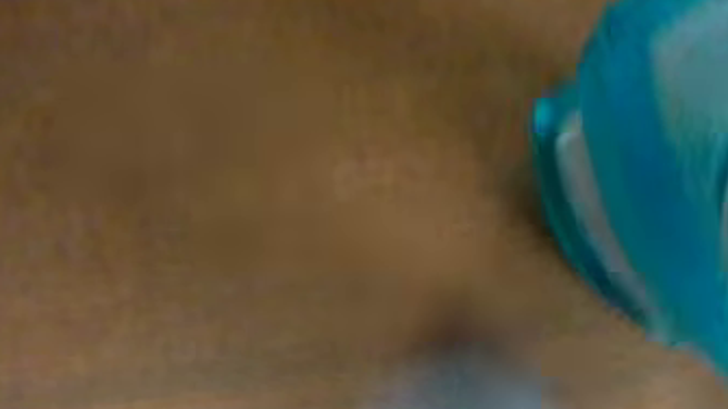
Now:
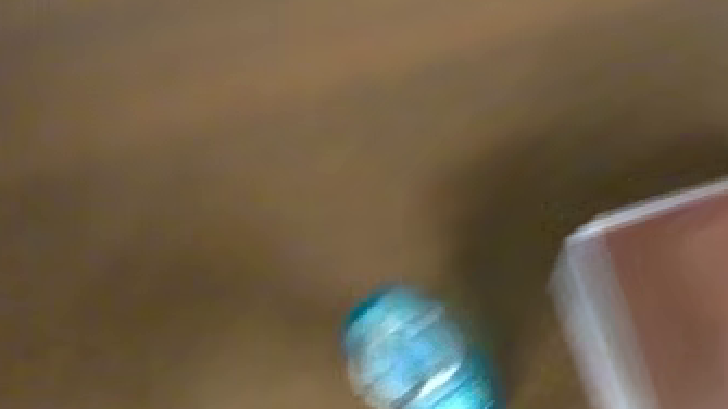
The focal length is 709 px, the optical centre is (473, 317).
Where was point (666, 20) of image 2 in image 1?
out of view
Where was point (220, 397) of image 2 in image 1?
[203, 185]
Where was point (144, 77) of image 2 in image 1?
out of view
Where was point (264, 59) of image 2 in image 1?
out of view
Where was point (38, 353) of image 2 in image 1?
out of view
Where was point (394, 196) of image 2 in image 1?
out of view
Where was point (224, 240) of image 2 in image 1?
out of view
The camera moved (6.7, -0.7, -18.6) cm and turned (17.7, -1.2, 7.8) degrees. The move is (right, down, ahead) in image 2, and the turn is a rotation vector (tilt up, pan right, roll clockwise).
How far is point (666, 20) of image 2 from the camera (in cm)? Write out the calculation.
Same point in image 1: out of view, so can't triangulate
Depth ~ 43.8 cm
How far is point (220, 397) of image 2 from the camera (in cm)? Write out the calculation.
Same point in image 1: (203, 185)
Lens distortion: small
Corrected for the turn = (203, 185) rotated by (-17.7, 1.2, -7.8) degrees = (220, 442)
Shift in y = 442 - 397 = 45 px
Pixels from centre = 442 - 317 = 125 px
Depth = (focal length * move down - pixels from centre * move ahead) / shift = (709 * (-0.7) - 125 * (-18.6)) / 45 = (-496.3 - (-2325)) / 45 = 1828.7 / 45 = 40.6 cm
